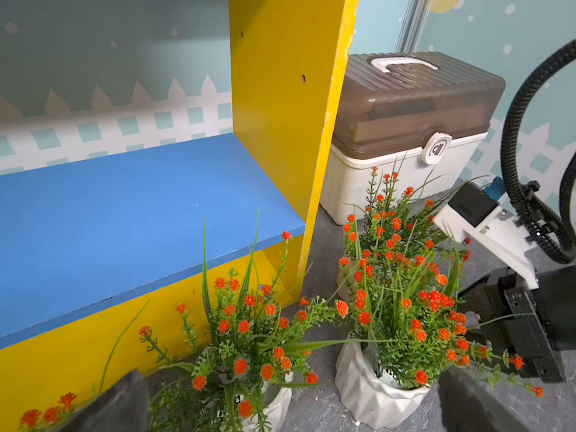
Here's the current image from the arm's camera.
the spot at pixel (562, 138) minus the spot at pixel (361, 95) depth = 0.148 m
the spot at pixel (187, 137) or the spot at pixel (40, 22) farther away = the spot at pixel (187, 137)
distance from the spot at pixel (40, 22) to the spot at pixel (154, 412) = 0.486 m
d(the spot at pixel (339, 429), the spot at pixel (361, 95)) = 0.376 m
camera-to-spot at pixel (339, 429) distance = 0.303 m
the spot at pixel (11, 159) depth value = 0.464 m
